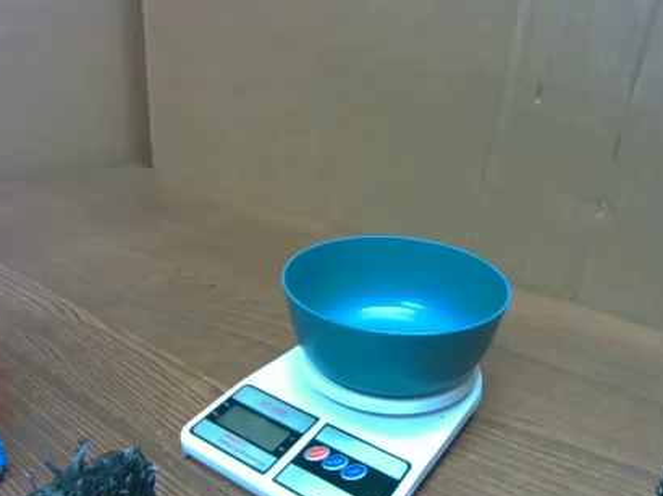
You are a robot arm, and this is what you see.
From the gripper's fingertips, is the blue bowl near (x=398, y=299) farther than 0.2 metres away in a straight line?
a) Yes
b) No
a
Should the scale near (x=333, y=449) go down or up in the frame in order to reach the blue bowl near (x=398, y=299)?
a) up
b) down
a
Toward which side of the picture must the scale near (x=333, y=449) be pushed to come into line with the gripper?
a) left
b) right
b
